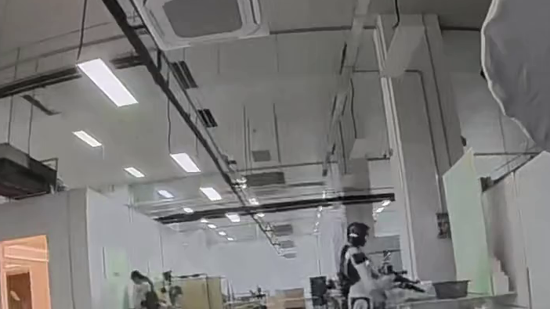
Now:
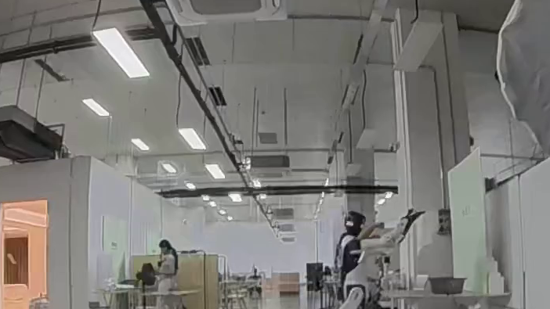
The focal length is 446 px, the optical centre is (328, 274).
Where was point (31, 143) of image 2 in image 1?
[26, 179]
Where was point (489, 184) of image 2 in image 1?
[485, 183]
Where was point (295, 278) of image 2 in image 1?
[300, 293]
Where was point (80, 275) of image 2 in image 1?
[84, 307]
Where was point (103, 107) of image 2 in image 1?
[95, 138]
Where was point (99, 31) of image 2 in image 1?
[83, 63]
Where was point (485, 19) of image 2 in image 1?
[466, 18]
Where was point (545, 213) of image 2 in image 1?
[543, 207]
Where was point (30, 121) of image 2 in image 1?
[23, 157]
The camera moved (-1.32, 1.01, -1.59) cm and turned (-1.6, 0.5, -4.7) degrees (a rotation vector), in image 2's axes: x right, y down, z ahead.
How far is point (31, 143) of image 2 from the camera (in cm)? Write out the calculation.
Same point in image 1: (26, 179)
Lens distortion: too large to triangulate
Depth by eye ≈ 591.8 cm
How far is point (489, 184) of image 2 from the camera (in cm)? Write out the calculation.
Same point in image 1: (485, 183)
Lens distortion: too large to triangulate
Depth by eye ≈ 460.3 cm
